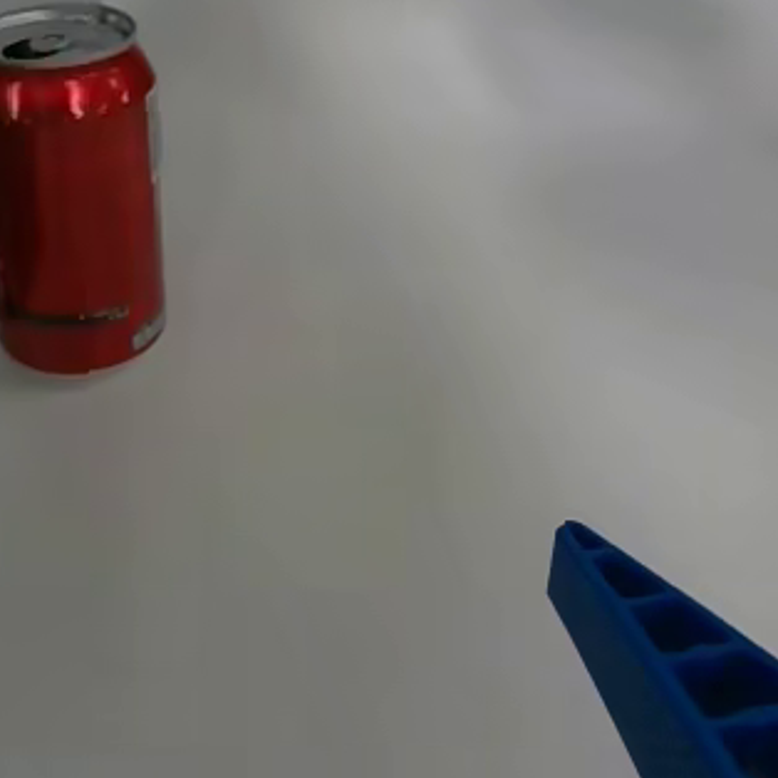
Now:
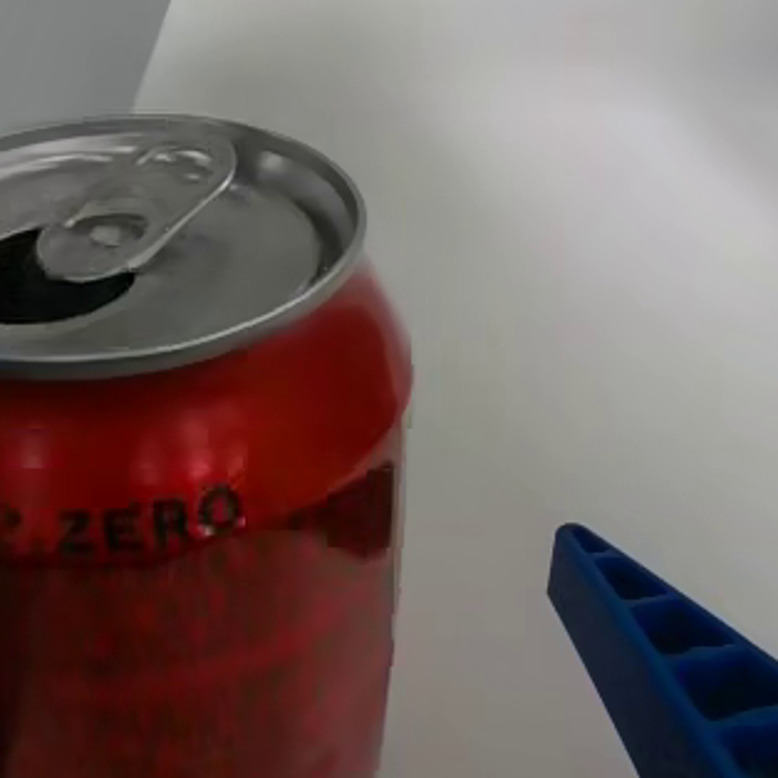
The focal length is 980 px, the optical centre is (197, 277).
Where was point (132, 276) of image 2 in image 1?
[59, 50]
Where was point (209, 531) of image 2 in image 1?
[76, 118]
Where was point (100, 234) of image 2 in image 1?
[50, 39]
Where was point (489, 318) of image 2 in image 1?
[299, 138]
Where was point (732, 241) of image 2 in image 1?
[468, 103]
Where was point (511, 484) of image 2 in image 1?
[284, 213]
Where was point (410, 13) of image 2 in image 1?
out of view
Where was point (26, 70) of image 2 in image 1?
out of view
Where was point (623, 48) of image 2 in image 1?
out of view
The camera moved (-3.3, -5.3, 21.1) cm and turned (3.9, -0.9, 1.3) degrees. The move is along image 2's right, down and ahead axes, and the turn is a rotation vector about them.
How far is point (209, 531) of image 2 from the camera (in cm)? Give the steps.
Same point in image 1: (76, 118)
Lens distortion: small
Corrected for the turn = (76, 118) rotated by (-3.9, 0.9, -1.3) degrees = (90, 189)
Parallax in y = 189 − 531 = -342 px
Pixels from centre = 189 − 277 = -88 px
Depth = (focal length × move down − pixels from centre × move ahead) / parallax = (980 × (-5.3) − (-88) × 21.1) / (-342) = (-5194 − (-1856.8)) / (-342) = -3337.2 / (-342) = 9.8 cm
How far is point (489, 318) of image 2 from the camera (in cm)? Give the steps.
Same point in image 1: (299, 138)
Lens distortion: small
Corrected for the turn = (299, 138) rotated by (-3.9, 0.9, -1.3) degrees = (311, 203)
Parallax in x = 311 − 489 = -178 px
Pixels from centre = 311 − 197 = 114 px
Depth = (focal length × move right − pixels from centre × move ahead) / parallax = (980 × (-3.3) − 114 × 21.1) / (-178) = (-3234 − 2405.4) / (-178) = -5639.4 / (-178) = 31.7 cm
